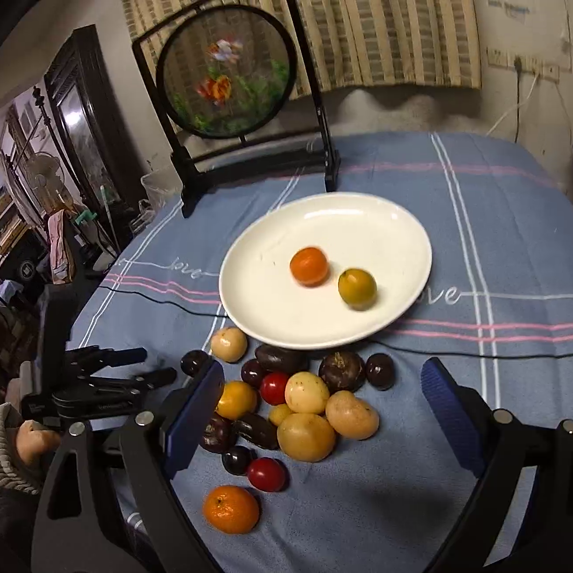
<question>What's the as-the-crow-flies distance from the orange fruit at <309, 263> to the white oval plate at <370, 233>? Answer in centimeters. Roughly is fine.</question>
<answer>roughly 11 cm</answer>
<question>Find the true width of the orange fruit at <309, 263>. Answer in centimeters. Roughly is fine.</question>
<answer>Approximately 4 cm.</answer>
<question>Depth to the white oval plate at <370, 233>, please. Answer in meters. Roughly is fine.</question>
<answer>It's 0.36 m away.</answer>
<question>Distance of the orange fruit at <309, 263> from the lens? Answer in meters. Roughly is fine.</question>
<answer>About 0.30 m from the camera.</answer>
